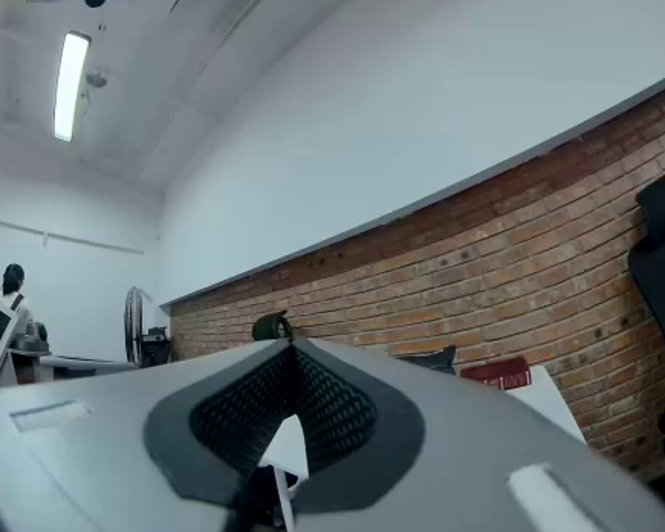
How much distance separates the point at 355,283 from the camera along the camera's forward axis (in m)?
1.100

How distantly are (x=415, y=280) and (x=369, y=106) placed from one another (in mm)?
808

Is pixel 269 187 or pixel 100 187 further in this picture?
pixel 100 187

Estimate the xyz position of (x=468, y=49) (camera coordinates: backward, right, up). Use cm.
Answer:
(-64.5, 61.3, 84.9)

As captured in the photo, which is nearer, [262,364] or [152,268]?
[262,364]

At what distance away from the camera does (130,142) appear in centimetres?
172.1

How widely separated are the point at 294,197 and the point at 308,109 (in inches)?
21.94

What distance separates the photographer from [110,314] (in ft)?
6.183

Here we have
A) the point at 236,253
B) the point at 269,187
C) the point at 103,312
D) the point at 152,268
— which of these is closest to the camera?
the point at 269,187

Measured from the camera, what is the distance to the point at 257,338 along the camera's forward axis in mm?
1198

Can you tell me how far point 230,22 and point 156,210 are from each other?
8.560 feet

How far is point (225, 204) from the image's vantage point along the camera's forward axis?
157.9 cm

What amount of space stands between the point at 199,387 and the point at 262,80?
2.197 m

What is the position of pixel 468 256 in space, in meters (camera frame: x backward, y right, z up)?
(-0.831, 0.515, 0.024)

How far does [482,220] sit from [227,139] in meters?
1.993

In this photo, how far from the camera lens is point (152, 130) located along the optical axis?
1.687 meters

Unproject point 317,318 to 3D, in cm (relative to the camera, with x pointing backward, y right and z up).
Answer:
(-120.5, -7.6, -27.6)

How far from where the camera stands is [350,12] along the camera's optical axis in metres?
0.994

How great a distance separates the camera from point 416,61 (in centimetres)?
77.9

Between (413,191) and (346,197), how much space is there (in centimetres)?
29.3

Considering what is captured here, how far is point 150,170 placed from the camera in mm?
2228

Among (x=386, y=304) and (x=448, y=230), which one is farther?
(x=386, y=304)

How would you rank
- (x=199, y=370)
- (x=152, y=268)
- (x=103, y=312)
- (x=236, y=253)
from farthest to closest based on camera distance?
(x=152, y=268)
(x=103, y=312)
(x=236, y=253)
(x=199, y=370)
